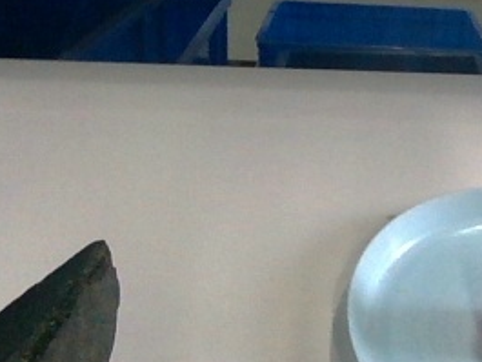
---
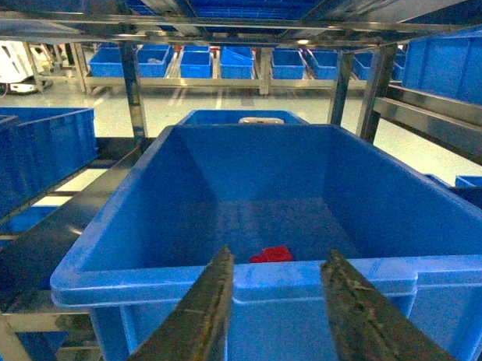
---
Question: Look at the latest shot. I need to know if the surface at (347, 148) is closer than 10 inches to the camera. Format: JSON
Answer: {"result": false}

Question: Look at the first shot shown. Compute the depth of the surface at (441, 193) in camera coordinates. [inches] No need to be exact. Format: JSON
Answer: {"result_in": 17}

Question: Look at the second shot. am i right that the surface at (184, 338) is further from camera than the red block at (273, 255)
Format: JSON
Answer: {"result": false}

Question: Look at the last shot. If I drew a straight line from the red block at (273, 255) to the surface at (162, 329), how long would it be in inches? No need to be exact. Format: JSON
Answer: {"result_in": 16}

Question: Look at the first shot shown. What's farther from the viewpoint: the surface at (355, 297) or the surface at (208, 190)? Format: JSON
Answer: {"result": "surface at (208, 190)"}

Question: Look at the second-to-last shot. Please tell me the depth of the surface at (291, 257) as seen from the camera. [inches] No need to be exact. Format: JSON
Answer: {"result_in": 16}

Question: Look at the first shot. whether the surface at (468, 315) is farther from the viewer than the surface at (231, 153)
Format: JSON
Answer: {"result": false}

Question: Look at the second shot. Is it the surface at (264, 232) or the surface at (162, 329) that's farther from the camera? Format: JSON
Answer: {"result": "surface at (264, 232)"}

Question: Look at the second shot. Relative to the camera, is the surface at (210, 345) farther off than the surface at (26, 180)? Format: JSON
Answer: {"result": false}

